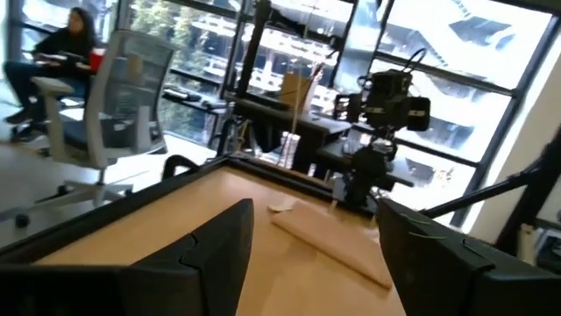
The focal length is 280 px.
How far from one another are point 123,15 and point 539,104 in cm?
466.6

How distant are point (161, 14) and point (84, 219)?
12.483 ft

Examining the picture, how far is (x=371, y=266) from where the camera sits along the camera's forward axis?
470 millimetres

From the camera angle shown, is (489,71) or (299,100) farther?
(489,71)

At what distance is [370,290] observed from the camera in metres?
0.43

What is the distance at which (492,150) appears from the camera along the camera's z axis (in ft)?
9.64

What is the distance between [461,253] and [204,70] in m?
3.71

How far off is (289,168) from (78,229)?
0.80 m

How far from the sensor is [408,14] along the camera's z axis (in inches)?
114.62

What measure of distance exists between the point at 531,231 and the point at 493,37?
2.97m

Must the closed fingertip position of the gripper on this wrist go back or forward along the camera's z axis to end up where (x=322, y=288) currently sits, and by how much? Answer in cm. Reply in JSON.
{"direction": "forward", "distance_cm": 28.9}

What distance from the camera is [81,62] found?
2095mm

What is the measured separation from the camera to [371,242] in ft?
1.80

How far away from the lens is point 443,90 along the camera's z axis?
2.97 metres

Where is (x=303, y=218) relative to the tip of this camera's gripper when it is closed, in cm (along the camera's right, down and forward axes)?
(3.2, 9.7, 46.8)

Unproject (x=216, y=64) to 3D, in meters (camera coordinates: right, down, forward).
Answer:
(-0.798, -1.165, 3.425)

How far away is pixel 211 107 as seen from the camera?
6.671 ft

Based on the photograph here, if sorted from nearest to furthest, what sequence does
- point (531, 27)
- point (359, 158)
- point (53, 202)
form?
point (359, 158)
point (53, 202)
point (531, 27)

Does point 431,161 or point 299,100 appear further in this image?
point 431,161

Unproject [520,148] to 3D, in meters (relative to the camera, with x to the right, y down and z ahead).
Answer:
(2.249, -0.116, 2.661)

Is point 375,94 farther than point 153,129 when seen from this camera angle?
No

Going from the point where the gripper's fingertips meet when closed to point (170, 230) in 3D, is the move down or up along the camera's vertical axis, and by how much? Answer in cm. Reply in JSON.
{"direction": "down", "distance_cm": 8.5}

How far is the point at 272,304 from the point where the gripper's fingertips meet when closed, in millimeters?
280

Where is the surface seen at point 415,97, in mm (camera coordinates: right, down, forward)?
(258, -123, 549)

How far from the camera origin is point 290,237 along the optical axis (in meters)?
0.51

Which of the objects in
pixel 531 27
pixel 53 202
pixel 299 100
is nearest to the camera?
pixel 299 100

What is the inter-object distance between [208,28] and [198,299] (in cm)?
377.5
